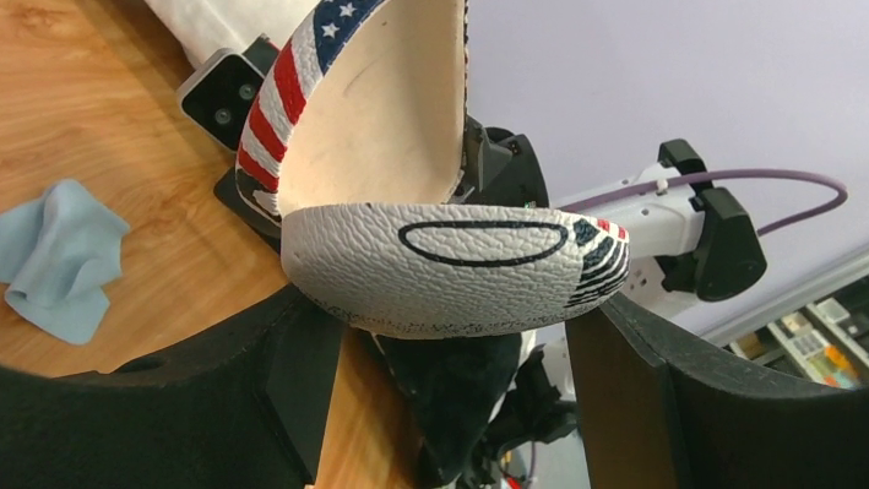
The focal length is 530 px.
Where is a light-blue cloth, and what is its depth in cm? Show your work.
Pixel: (43, 248)
Opposite edges: (12, 307), (96, 198)
Size in the image = sqrt((96 - 12)^2 + (307 - 198)^2) = 138 px
Real size ≈ 8.5 cm
Depth = focal length * real size / size in the image = 530 * 8.5 / 138 = 32.6 cm
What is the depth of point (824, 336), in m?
4.246
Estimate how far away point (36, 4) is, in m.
0.430
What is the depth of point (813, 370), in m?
4.094
